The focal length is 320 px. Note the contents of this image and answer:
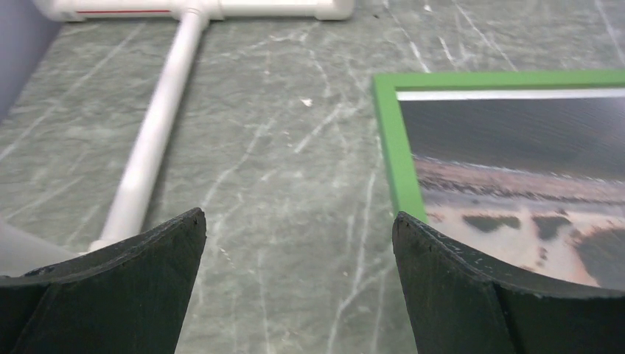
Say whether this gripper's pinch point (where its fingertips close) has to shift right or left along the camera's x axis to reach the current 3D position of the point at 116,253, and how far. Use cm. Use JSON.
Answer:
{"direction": "left", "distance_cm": 5.0}

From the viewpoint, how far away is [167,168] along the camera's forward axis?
0.304m

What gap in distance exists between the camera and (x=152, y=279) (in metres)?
0.099

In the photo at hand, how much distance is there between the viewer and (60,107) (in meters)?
0.346

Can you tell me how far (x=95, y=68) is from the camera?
0.378 metres

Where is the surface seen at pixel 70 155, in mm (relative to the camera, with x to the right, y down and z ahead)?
(-238, -23, 311)

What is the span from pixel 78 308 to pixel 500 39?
501 mm

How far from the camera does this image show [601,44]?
1.335 ft

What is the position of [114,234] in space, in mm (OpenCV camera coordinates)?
(-150, 42, 240)

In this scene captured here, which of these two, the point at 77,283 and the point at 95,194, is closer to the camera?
the point at 77,283

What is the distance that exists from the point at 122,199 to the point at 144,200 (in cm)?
1.6

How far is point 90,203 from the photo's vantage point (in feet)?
0.929

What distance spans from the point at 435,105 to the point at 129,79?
348 millimetres

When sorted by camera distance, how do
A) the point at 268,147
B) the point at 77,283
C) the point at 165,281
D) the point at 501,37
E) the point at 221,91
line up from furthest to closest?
the point at 501,37
the point at 221,91
the point at 268,147
the point at 165,281
the point at 77,283

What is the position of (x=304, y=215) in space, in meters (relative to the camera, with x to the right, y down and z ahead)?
(-0.007, 0.032, 0.278)

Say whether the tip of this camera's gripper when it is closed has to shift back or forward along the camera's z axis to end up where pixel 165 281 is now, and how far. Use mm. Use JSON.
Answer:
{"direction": "back", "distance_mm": 41}

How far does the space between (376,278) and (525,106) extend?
249 millimetres

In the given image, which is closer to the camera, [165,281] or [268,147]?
[165,281]

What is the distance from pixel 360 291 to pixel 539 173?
20.1cm

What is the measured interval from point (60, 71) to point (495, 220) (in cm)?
49.6

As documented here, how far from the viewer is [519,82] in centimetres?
34.6

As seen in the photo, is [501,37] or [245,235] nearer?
[245,235]

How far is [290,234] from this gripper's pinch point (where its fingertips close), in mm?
124

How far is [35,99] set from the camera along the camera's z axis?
351 mm

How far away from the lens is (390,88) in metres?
0.336

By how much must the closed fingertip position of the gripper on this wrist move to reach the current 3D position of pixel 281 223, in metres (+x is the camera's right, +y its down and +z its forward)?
(-0.020, 0.020, 0.125)

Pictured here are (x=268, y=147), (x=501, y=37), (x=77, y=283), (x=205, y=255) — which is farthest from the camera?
(x=501, y=37)
